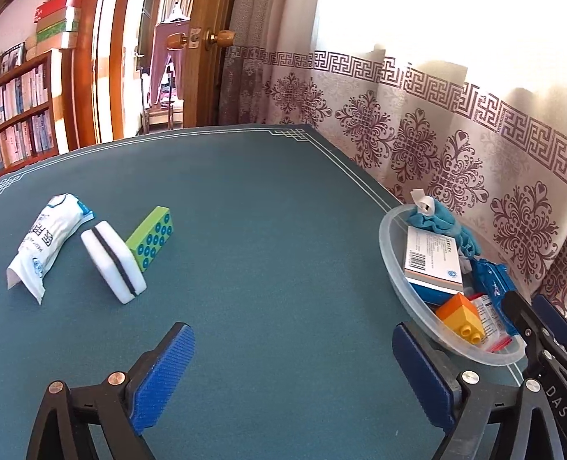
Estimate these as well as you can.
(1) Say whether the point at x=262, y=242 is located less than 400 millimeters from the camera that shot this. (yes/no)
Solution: yes
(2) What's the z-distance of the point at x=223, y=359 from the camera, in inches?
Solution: 6.1 inches
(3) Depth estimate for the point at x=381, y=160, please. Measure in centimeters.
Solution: 38.9 centimeters
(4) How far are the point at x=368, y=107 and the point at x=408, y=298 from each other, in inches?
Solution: 18.1 inches
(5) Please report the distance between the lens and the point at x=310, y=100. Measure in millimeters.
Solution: 538 millimeters
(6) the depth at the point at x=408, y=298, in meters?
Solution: 0.176 meters
